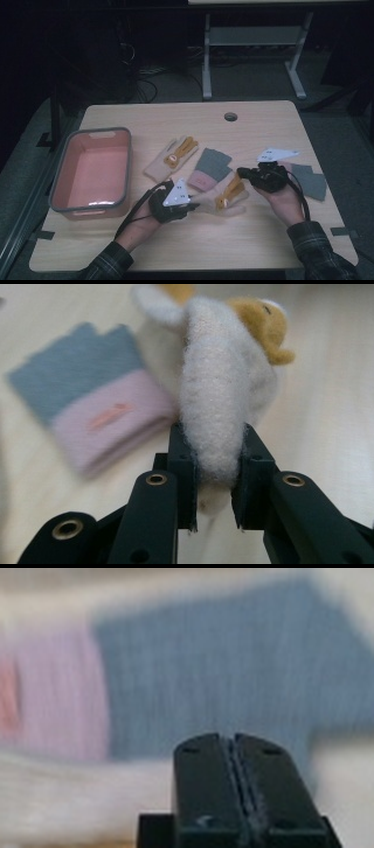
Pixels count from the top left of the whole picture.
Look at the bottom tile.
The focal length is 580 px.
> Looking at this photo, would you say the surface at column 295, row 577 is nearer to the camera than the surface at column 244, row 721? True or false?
false
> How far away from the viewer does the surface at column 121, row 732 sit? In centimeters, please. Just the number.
18.8
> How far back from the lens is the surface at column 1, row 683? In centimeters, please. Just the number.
19.5
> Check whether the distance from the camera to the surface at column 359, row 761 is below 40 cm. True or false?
true
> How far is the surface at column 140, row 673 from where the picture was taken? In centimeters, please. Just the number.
20.3
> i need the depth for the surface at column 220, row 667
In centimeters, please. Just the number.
20.7
